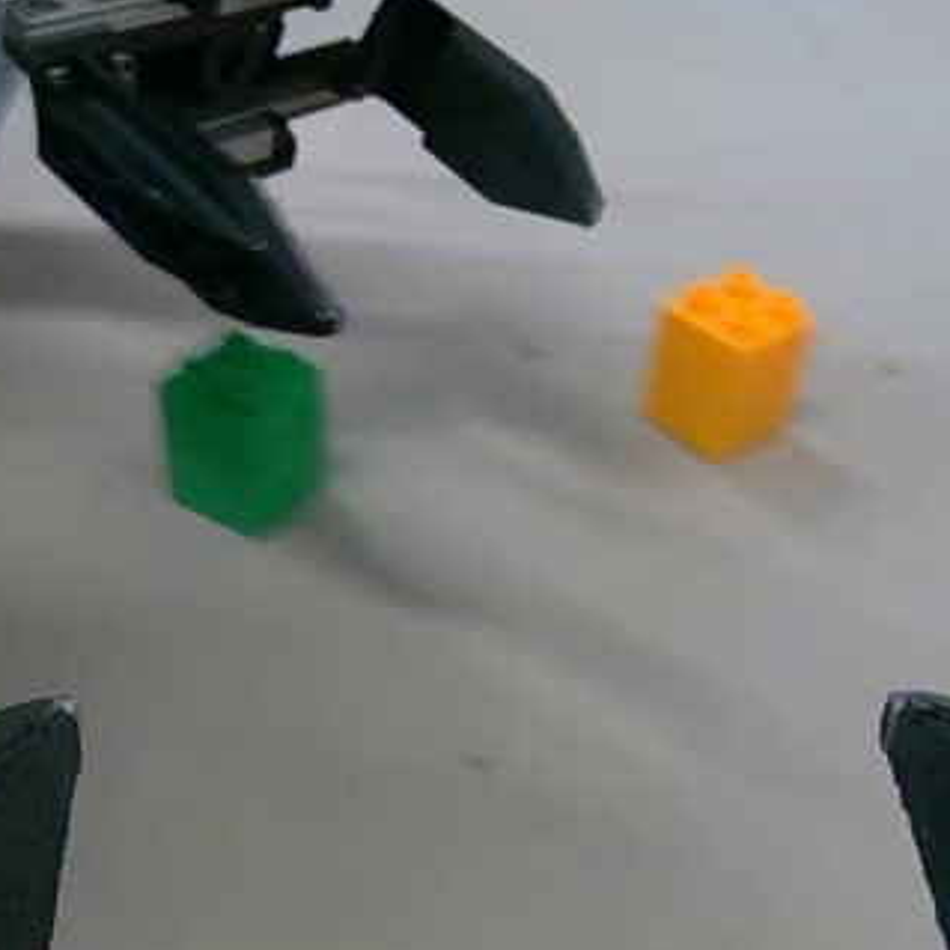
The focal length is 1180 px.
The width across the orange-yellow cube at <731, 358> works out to 4.1 cm.
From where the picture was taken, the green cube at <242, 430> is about 27.5 cm away.
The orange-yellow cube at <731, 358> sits 30.6 cm from the camera.
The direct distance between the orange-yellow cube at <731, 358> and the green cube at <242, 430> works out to 13.0 cm.
